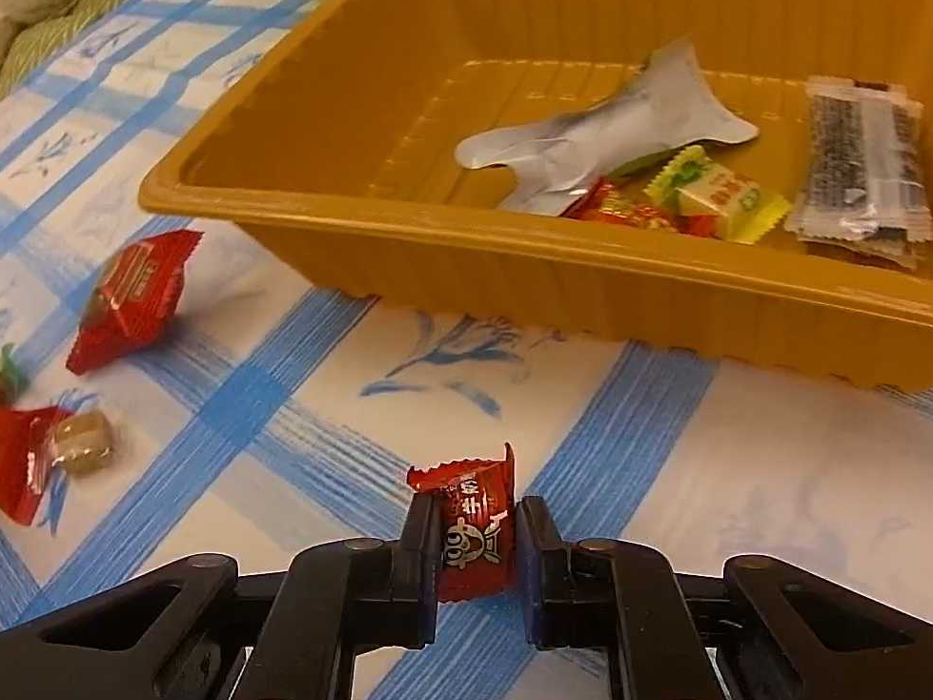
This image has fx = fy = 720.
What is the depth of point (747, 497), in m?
0.180
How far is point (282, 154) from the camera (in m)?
0.249
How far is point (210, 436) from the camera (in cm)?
23.1
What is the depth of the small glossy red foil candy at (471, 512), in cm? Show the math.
True size ≈ 2.8 cm
Edge pixels: (458, 461), (493, 595)
Size in the image = √((493 − 458)² + (595 − 461)²) = 138 px
Distance = focal length × true size / size in the image = 720 × 2.8 / 138 = 14.6 cm
